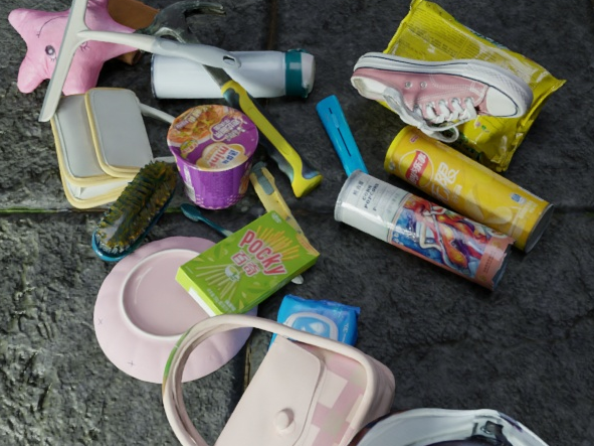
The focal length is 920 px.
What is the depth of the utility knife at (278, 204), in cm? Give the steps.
Edge pixels: (261, 161), (301, 236)
Actual span parallel to the image plane ≈ 10.9 cm
Span in the image = √((301 − 261)² + (236 − 161)²) = 85 px
Depth = focal length × actual span ÷ span in the image = 920 × 10.9 ÷ 85 = 118.0 cm
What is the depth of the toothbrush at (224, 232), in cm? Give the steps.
Edge pixels: (180, 204), (300, 284)
Actual span parallel to the image plane ≈ 17.9 cm
Span in the image = √((300 − 180)² + (284 − 204)²) = 144 px
Depth = focal length × actual span ÷ span in the image = 920 × 17.9 ÷ 144 = 114.4 cm
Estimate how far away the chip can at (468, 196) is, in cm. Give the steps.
Edge pixels: (391, 143), (543, 231)
Actual span parallel to the image plane ≈ 22.4 cm
Span in the image = √((543 − 391)² + (231 − 143)²) = 176 px
Depth = focal length × actual span ÷ span in the image = 920 × 22.4 ÷ 176 = 117.1 cm
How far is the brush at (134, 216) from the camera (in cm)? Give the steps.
Edge pixels: (174, 163), (100, 258)
Actual span parallel to the image plane ≈ 14.9 cm
Span in the image = √((174 − 100)² + (258 − 163)²) = 120 px
Depth = focal length × actual span ÷ span in the image = 920 × 14.9 ÷ 120 = 114.2 cm
